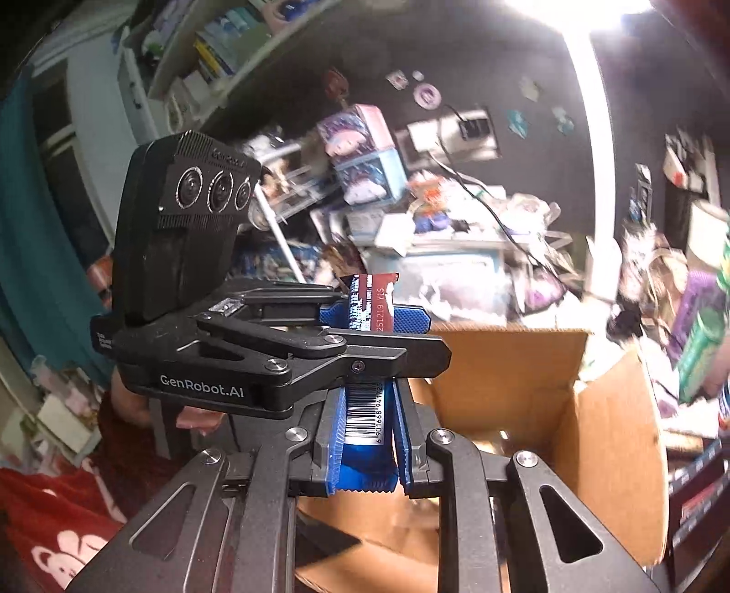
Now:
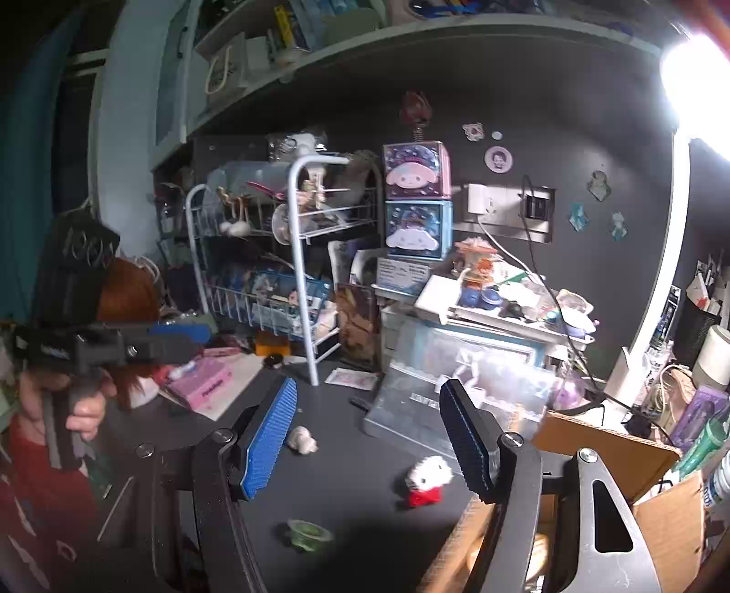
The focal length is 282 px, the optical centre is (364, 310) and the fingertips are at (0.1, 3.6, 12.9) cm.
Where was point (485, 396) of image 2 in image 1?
[451, 309]
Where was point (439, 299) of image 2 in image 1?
[392, 235]
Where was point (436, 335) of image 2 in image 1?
[404, 265]
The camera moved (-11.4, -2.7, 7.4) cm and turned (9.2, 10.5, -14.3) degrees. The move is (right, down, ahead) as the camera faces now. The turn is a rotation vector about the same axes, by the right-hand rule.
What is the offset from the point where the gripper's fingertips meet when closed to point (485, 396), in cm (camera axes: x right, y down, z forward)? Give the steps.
In image 1: (451, 309)
Lens distortion: too large to triangulate
Depth: about 32.9 cm
Right of the camera: about 15.6 cm
Down from the camera: about 11.1 cm
From the fingertips = (right, down, depth) - fingertips = (15.6, 11.1, 32.9) - (0.1, 3.6, 12.9) = (15.5, 7.5, 20.0) cm
Is that point where the fingertips would close? no
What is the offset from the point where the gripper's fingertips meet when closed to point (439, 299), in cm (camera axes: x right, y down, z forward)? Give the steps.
In image 1: (392, 235)
Lens distortion: small
Corrected for the turn = (392, 235) rotated by (-9.2, -10.5, 14.3) degrees = (352, 284)
Shift in x = 352 - 439 = -87 px
Pixels from centre = 352 - 364 = -12 px
Depth = (focal length * move right - pixels from centre * move ahead) / shift = (282 * (-11.4) - (-12) * 7.4) / (-87) = (-3214.8 - (-88.8)) / (-87) = -3126 / (-87) = 35.9 cm
Right of the camera: about 9.8 cm
Down from the camera: about -1.4 cm
From the fingertips = (right, down, depth) - fingertips = (9.8, -1.4, 35.9) - (0.1, 3.6, 12.9) = (9.7, -5.0, 23.0) cm
Is that point where the fingertips would close? no
